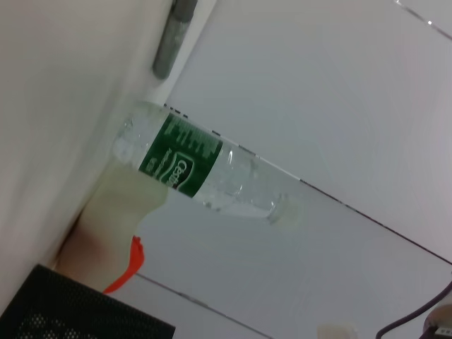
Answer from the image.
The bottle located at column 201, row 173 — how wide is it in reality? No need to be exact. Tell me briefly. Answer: The bottle located at column 201, row 173: about 6 centimeters.
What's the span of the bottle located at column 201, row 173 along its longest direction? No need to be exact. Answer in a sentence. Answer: I'd say 17 centimeters.
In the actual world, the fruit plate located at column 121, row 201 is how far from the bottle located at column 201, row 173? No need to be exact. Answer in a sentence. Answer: I'd say 8 centimeters.
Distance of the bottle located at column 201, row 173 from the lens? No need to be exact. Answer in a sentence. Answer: The depth is 36 centimeters.
